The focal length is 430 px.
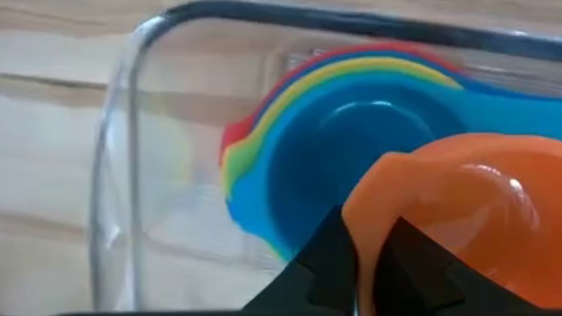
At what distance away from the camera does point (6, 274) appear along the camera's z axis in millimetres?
257

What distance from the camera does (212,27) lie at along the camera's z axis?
18.8 centimetres

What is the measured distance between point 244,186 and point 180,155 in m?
0.086

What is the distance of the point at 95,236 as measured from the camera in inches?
9.38

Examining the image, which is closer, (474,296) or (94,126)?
(474,296)

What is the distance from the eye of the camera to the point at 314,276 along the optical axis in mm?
68

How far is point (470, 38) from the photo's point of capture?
17.2 cm

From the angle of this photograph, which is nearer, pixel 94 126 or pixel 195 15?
pixel 195 15

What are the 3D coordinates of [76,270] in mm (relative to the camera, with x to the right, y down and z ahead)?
(-111, 62, 249)

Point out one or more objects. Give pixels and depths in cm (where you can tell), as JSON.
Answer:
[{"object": "orange cup", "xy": [505, 226]}, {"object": "basket", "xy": [142, 79], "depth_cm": 20.2}]

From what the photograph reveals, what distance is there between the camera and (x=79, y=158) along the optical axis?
22.3 centimetres

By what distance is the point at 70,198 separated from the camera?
232 millimetres

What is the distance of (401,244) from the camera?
7.9 cm

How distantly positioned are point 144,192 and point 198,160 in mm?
34

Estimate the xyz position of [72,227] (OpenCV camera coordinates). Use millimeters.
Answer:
(-109, 36, 238)

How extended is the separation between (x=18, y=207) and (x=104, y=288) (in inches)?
2.47

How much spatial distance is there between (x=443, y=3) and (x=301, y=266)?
141 millimetres
